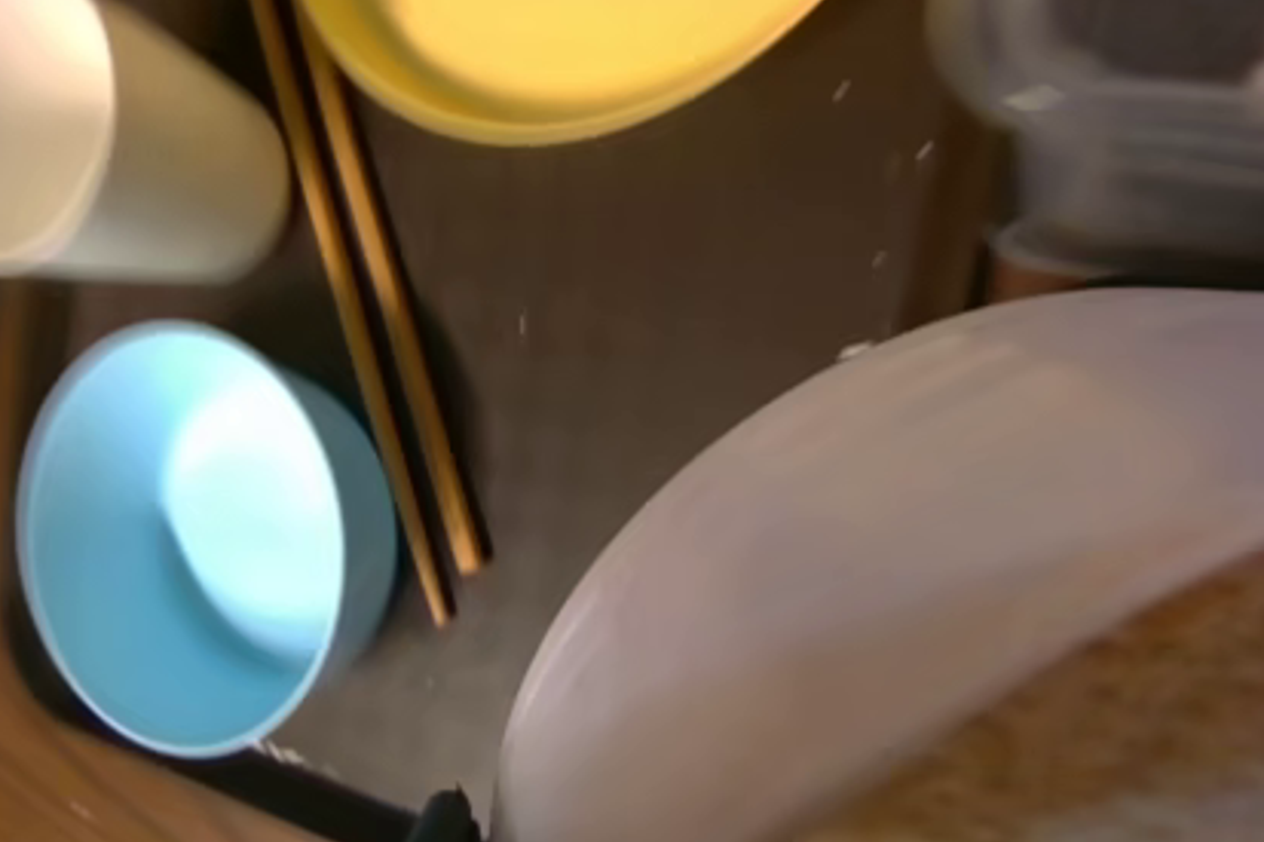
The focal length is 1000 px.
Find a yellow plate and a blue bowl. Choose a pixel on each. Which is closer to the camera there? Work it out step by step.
Yellow plate: at (521, 53), depth ≈ 26.8 cm
Blue bowl: at (203, 497), depth ≈ 32.8 cm
Comparison: 26.8 < 32.8
Answer: yellow plate
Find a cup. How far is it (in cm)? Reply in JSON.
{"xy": [93, 160], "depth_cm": 25.5}
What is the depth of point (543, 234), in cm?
27.0
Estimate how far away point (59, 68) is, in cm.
25.3
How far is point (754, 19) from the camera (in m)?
0.24
